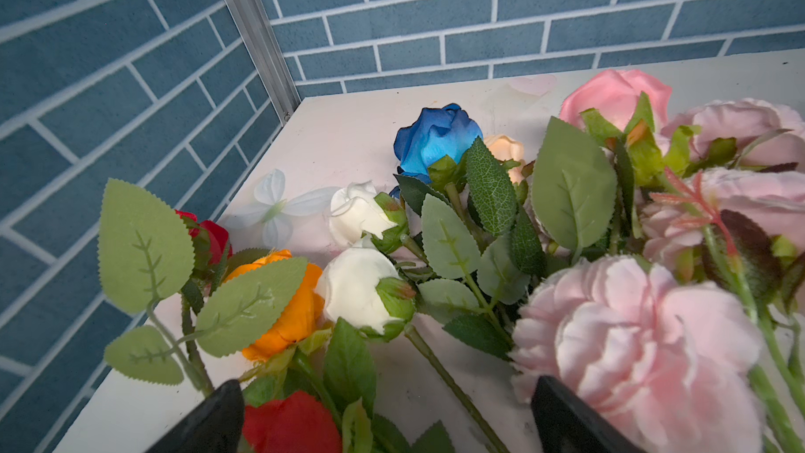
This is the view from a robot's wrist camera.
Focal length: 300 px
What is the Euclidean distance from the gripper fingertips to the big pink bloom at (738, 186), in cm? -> 16.5 centimeters
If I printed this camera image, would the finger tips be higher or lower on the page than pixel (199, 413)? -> higher
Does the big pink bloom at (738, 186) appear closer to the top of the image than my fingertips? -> yes
